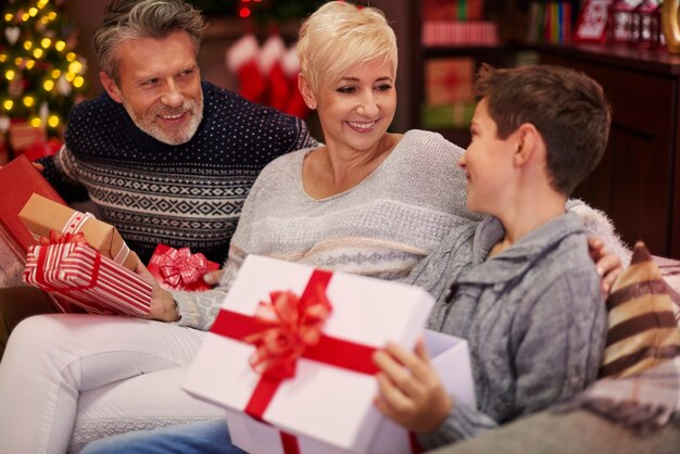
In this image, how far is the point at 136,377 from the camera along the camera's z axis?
6.09ft

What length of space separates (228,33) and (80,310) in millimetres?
3665

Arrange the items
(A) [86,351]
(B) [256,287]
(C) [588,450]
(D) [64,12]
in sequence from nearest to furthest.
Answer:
(C) [588,450]
(B) [256,287]
(A) [86,351]
(D) [64,12]

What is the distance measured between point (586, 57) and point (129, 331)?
2.87 m

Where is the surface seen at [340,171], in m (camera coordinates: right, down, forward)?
(0.00, -0.13, 1.99)

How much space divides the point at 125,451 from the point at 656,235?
2.39 meters

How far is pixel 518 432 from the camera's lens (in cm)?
122

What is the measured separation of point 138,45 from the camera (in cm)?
221

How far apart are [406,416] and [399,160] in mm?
808

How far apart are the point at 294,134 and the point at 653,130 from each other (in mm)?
1673

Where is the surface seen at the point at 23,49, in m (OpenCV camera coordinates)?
(-1.63, -0.91, 4.39)

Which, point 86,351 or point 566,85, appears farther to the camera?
point 86,351

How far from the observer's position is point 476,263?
5.28 ft

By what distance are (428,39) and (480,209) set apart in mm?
4173

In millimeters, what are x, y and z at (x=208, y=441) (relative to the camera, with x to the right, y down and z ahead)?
(-248, 404, 1604)

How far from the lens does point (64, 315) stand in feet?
6.11

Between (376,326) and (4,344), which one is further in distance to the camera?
(4,344)

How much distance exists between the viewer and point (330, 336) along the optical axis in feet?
4.21

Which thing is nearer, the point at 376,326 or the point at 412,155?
the point at 376,326

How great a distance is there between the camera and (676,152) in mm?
3176

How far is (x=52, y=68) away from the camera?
4516mm

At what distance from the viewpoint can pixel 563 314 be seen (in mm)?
1339

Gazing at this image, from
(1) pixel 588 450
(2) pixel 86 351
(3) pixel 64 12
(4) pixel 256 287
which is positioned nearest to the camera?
(1) pixel 588 450
